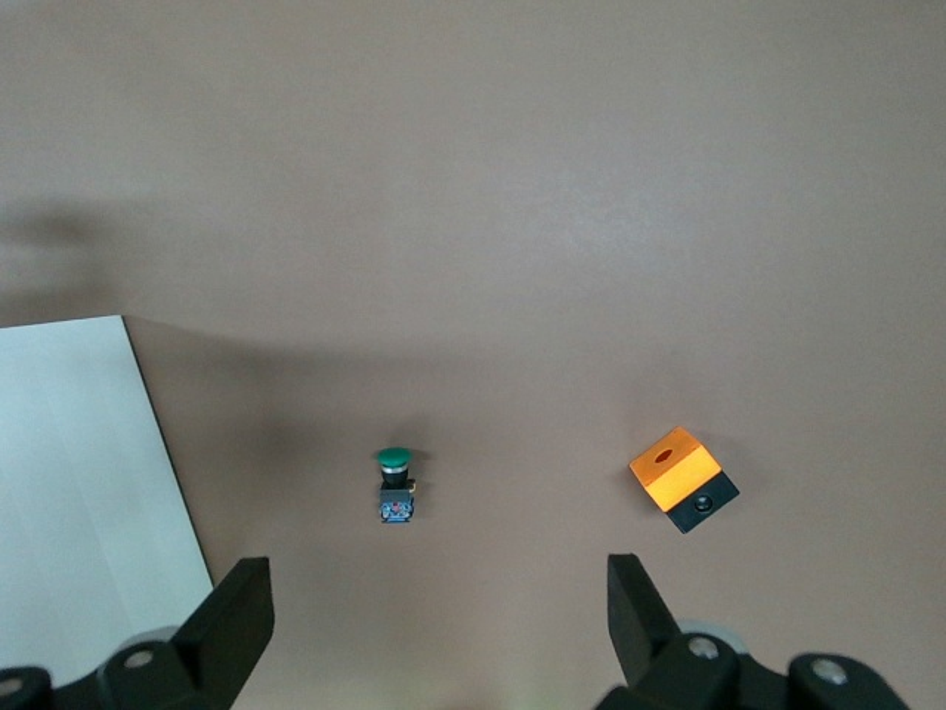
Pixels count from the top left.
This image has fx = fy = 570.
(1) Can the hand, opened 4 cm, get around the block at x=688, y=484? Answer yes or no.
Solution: no
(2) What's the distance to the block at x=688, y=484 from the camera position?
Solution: roughly 57.1 cm
